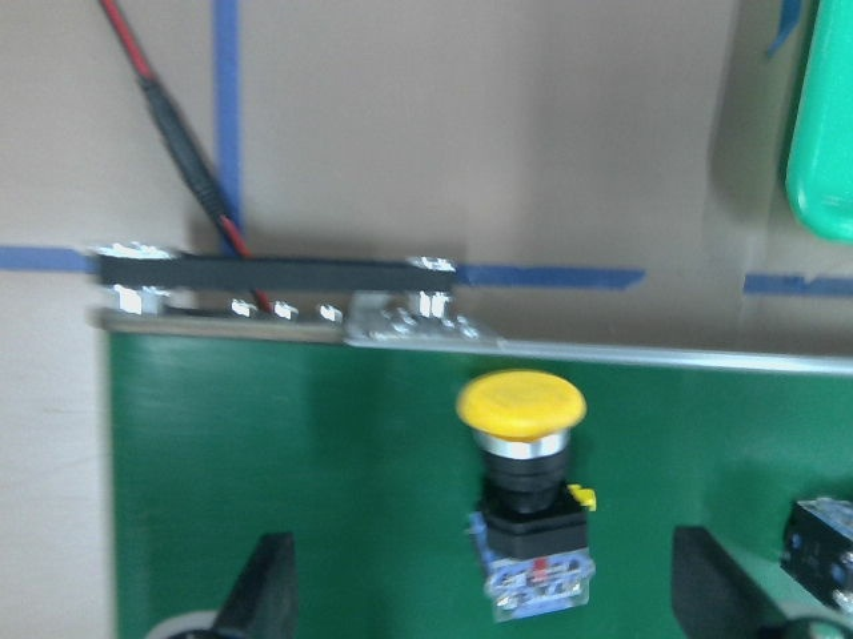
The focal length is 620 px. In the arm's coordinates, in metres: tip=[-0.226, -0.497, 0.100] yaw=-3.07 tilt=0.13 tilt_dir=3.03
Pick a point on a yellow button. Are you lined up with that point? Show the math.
Yellow button: at (511, 405)
Where the gripper would land: (445, 463)
Gap right in the picture: about 0.021 m
Gap up in the picture: about 0.022 m
Picture right, in the arm's axes = (cos(yaw), sin(yaw)) = (cos(-3.07), sin(-3.07)) = (-0.997, -0.072)
Picture up, in the arm's axes = (-sin(yaw), cos(yaw)) = (0.072, -0.997)
Move = gap right * picture right + gap up * picture up = 0.021 * (-0.997, -0.072) + 0.022 * (0.072, -0.997) = (-0.019, -0.023) m
Target = tip + move = (-0.226, -0.497) + (-0.019, -0.023) = (-0.245, -0.520) m
Distance to move = sqrt((-0.019)^2 + (-0.023)^2) = 0.030 m
Lined up (within 0.02 m)? 0.030 >= 0.02, so no
